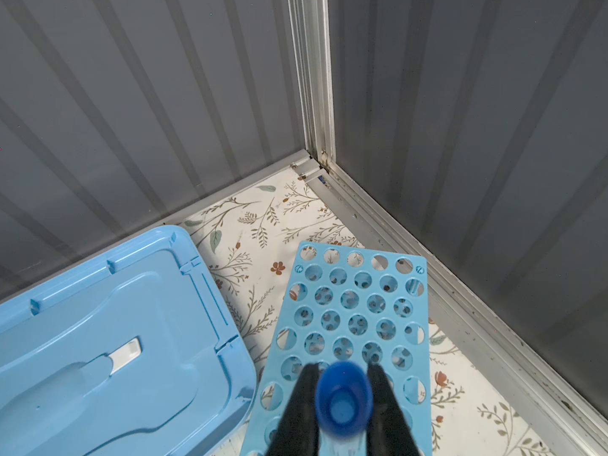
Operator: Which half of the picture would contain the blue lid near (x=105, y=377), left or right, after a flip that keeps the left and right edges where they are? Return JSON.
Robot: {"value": "left"}
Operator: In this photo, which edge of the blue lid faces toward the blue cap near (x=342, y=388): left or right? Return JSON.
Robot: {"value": "right"}
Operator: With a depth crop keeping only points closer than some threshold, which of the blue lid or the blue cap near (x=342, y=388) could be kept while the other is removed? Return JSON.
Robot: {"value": "the blue cap"}
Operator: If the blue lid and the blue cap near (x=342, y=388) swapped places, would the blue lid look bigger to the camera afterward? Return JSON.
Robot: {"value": "yes"}
